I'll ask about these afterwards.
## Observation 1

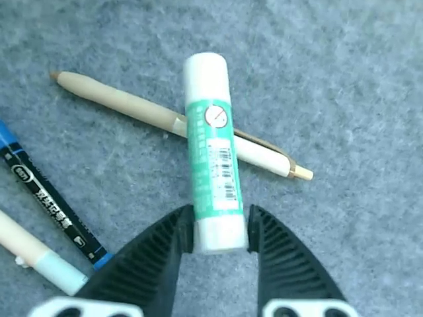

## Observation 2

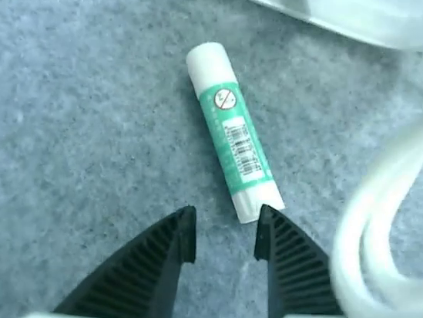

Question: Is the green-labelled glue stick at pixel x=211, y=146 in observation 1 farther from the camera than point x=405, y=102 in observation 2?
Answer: no

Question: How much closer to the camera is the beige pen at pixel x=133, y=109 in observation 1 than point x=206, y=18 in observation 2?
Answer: 1.2 inches

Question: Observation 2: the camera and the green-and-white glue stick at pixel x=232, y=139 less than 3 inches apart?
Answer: no

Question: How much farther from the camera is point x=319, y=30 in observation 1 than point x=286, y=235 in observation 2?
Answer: 1.9 inches

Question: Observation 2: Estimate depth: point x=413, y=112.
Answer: 6.4 inches

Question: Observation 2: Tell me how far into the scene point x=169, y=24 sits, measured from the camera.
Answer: 7.1 inches

